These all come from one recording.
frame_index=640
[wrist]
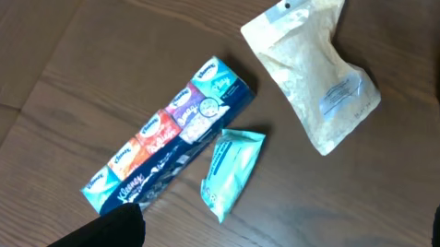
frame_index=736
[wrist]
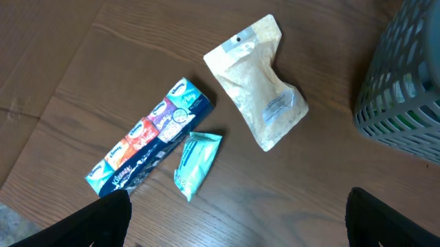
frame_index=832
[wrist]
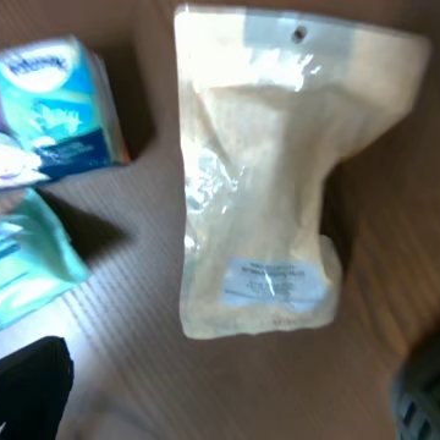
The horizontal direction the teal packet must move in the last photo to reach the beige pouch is right.
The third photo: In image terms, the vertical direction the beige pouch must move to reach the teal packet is down.
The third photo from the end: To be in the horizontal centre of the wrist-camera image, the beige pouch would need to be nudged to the left.
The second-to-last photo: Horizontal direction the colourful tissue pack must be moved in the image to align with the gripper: right.
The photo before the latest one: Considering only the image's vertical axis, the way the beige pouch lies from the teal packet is up.
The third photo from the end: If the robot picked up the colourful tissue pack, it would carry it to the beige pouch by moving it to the right in the frame.
